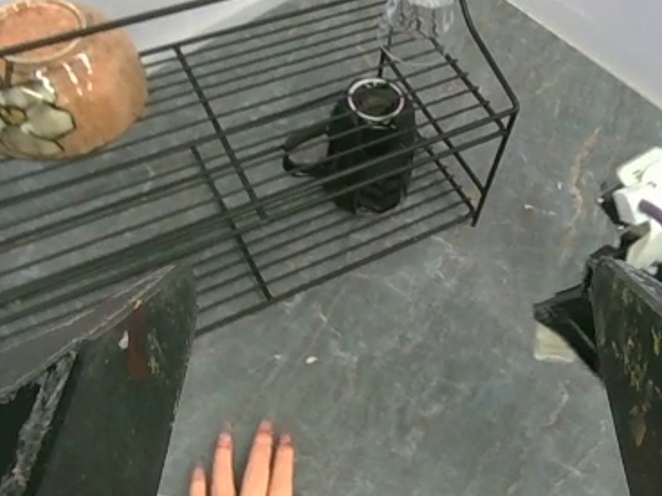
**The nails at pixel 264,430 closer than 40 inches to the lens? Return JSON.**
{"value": true}

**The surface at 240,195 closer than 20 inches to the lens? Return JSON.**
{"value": false}

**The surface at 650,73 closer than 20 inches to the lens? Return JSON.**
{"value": false}

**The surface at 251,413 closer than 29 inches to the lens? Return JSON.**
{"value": true}

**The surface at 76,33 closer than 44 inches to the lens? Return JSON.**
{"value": true}

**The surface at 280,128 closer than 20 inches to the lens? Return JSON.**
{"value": false}

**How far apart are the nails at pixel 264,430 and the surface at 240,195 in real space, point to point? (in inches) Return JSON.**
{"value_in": 8.9}

